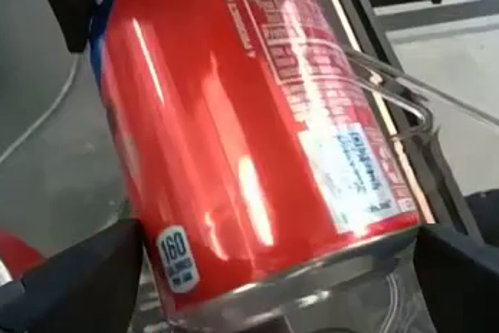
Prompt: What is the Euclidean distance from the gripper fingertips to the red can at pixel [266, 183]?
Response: It's 1.1 inches.

